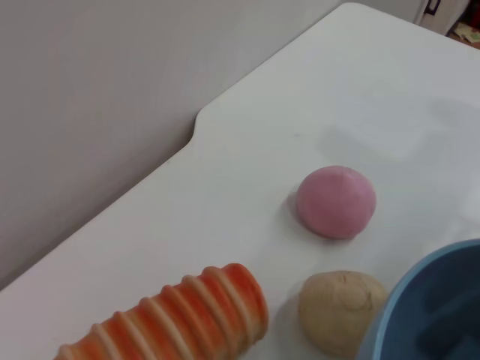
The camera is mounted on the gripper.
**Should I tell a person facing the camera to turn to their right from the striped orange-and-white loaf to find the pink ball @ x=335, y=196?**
no

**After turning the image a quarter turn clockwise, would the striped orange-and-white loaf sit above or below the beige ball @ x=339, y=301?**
above

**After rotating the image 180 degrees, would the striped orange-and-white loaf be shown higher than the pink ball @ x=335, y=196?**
yes

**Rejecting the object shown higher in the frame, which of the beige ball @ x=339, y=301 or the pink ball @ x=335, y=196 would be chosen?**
the beige ball

